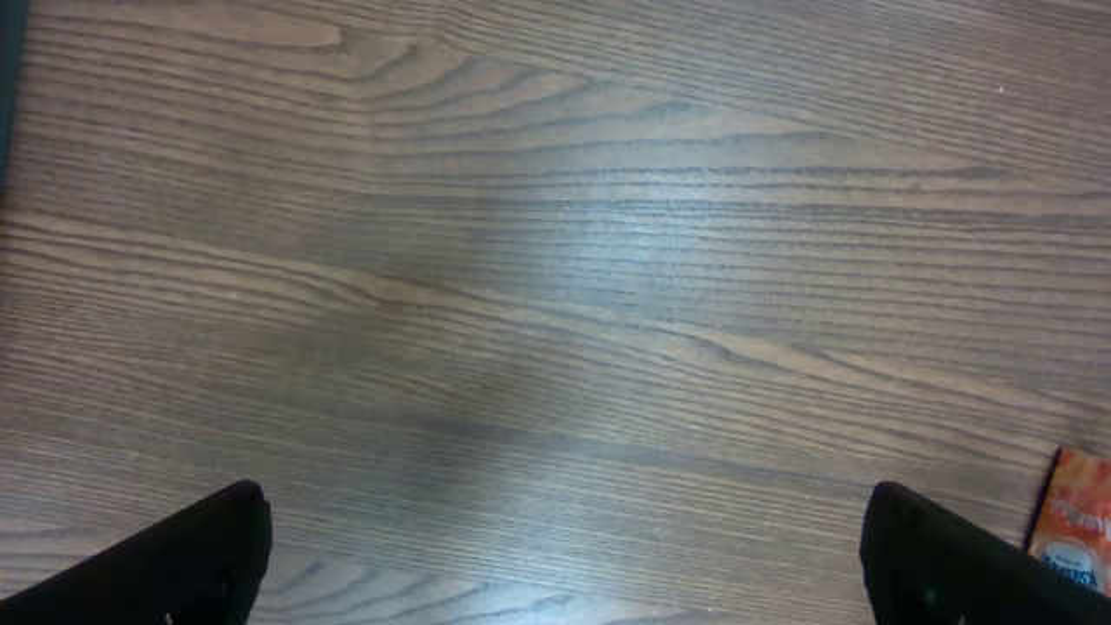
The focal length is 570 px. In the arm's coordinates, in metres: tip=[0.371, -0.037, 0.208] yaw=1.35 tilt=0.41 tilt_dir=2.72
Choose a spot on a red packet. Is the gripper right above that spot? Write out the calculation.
Red packet: pixel (1070, 540)
Going straight down, the gripper lands at: (523, 352)
Error right in the image ≈ 0.306 m
Error up in the image ≈ -0.104 m
Image right, in the arm's axes = (cos(yaw), sin(yaw)) = (cos(1.35), sin(1.35)) = (0.219, 0.976)
Image up, in the arm's axes = (-sin(yaw), cos(yaw)) = (-0.976, 0.219)
Move = error right * image right + error up * image up = 0.306 * (0.219, 0.976) + (-0.104) * (-0.976, 0.219) = (0.169, 0.276) m
New position = tip + move = (0.371, -0.037) + (0.169, 0.276) = (0.540, 0.239) m
Distance to move = sqrt(0.169^2 + 0.276^2) = 0.324 m
Lined up (within 0.02 m)? 0.324 >= 0.02, so no
